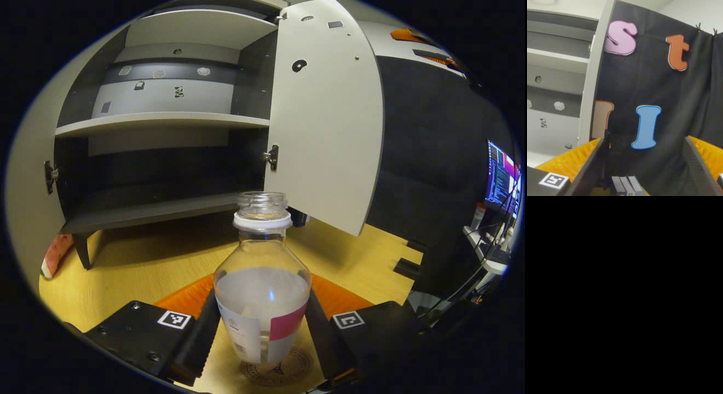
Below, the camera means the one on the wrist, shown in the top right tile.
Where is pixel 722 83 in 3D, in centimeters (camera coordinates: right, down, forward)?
(55.9, -7.4, 77.6)

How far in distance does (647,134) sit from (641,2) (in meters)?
1.817

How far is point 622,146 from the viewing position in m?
0.855

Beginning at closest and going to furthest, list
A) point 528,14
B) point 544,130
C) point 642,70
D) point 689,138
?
1. point 689,138
2. point 528,14
3. point 544,130
4. point 642,70

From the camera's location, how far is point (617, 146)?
0.848 m

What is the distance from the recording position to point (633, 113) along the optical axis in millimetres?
841

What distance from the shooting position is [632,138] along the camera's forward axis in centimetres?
86.2

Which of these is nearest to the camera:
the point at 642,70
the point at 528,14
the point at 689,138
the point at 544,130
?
the point at 689,138

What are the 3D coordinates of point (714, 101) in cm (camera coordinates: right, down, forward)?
(51.9, 3.7, 81.2)

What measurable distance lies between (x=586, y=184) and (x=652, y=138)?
32.31 inches

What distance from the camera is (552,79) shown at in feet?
2.225

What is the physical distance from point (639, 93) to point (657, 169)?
0.564 metres

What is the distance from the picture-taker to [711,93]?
83.5cm

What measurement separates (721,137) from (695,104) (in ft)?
0.894

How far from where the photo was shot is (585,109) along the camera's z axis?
18.10 inches

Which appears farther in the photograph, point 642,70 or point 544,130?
point 642,70

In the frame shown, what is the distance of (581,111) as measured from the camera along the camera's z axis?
1.501 feet

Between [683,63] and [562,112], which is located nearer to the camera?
[562,112]

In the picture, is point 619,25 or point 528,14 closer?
point 528,14

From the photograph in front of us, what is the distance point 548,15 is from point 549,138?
2.004ft

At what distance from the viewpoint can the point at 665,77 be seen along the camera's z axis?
0.844 meters

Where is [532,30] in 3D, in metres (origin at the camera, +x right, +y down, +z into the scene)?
(-0.465, -0.344, 0.602)

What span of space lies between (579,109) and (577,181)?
0.678 metres
